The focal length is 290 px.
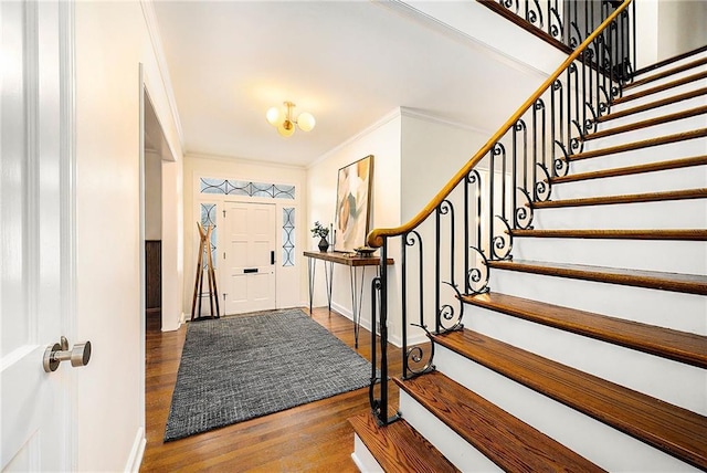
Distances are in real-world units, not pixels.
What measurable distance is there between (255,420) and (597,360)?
1.98m

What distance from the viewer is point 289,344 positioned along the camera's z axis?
3277 millimetres

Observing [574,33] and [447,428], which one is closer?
[447,428]

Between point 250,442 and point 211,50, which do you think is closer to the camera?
point 250,442

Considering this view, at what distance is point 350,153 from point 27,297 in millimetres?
3859

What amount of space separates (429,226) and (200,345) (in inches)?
115

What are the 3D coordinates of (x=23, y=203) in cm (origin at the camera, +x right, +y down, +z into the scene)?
(-67, -7, 59)

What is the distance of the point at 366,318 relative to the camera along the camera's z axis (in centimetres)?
385

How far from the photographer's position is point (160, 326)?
3.90 m

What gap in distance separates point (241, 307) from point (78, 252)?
13.6 feet

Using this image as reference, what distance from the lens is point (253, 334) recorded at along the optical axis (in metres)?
3.64

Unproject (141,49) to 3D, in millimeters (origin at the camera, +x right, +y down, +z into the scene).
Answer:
(-1227, -1086, 1689)

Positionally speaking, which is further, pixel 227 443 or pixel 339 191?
pixel 339 191

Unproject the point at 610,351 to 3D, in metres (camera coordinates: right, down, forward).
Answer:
(1.07, 0.48, 1.21)

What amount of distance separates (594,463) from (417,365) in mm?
1735

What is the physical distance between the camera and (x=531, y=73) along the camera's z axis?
2.60m

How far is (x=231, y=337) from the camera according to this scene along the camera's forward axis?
3.53 metres

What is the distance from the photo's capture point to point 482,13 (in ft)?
7.33

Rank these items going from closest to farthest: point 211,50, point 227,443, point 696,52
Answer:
point 227,443, point 211,50, point 696,52

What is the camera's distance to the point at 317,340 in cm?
338

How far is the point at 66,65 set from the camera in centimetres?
78

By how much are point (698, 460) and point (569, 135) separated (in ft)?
7.61

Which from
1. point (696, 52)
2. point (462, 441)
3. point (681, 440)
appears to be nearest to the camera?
point (681, 440)
